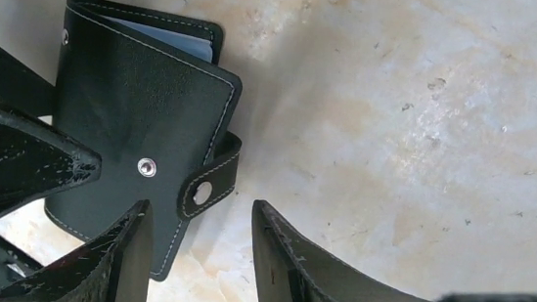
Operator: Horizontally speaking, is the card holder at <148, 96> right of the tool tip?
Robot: No
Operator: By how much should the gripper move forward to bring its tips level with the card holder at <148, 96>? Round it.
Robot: About 5 centimetres, forward only.
